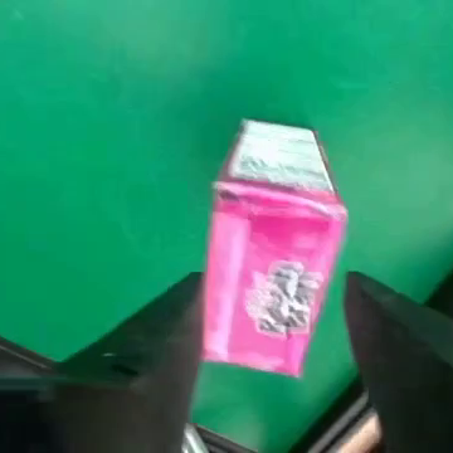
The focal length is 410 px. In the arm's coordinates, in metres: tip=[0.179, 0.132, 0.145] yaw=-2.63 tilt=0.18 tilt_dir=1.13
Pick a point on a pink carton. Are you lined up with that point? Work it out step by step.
Pink carton: at (279, 209)
Spot straight below the gripper: (288, 248)
Gap right in the image ≈ -0.003 m
Gap up in the image ≈ 0.013 m
Image right, in the arm's axes = (cos(yaw), sin(yaw)) = (cos(-2.63), sin(-2.63)) = (-0.872, -0.490)
Image up, in the arm's axes = (-sin(yaw), cos(yaw)) = (0.490, -0.872)
Move = gap right * image right + gap up * image up = -0.003 * (-0.872, -0.490) + 0.013 * (0.490, -0.872) = (0.009, -0.010) m
New position = tip + move = (0.179, 0.132) + (0.009, -0.010) = (0.188, 0.122) m
Distance to move = sqrt(0.009^2 + (-0.010)^2) = 0.013 m
Lined up (within 0.02 m)? 0.013 < 0.02, so yes
